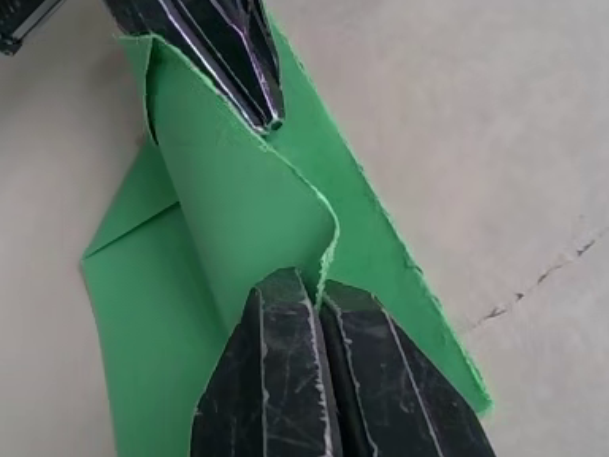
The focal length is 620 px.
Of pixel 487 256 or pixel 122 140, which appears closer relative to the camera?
pixel 487 256

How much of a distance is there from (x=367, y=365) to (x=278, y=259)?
36 millimetres

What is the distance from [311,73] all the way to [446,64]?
0.106 ft

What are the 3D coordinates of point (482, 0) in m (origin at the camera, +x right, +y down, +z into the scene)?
(0.040, -0.051, 0.141)

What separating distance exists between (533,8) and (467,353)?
0.076 m

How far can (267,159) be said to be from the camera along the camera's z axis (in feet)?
0.363

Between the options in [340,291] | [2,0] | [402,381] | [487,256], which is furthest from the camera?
[2,0]

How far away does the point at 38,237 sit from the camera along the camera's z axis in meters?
0.180

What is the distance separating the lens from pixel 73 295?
0.161 meters

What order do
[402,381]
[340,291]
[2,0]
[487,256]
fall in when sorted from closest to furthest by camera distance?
[402,381], [340,291], [487,256], [2,0]

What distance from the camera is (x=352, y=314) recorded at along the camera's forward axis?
80 mm

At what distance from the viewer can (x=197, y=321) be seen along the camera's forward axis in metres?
0.134

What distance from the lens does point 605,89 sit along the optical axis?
12.0 cm

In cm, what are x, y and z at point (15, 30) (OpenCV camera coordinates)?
(-8.1, -5.5, 16.7)

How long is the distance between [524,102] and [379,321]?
0.224 ft

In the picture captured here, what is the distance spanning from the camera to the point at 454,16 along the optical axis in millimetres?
142

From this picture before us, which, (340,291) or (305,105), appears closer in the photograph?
(340,291)

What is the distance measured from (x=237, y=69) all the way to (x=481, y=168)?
0.053 meters

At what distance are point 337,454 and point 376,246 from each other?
0.065 meters

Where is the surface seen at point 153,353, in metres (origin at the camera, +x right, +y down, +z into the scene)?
(-0.034, 0.028, 0.137)

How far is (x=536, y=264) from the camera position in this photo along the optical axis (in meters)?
0.111

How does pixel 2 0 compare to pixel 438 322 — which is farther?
pixel 2 0

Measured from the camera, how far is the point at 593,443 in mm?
97
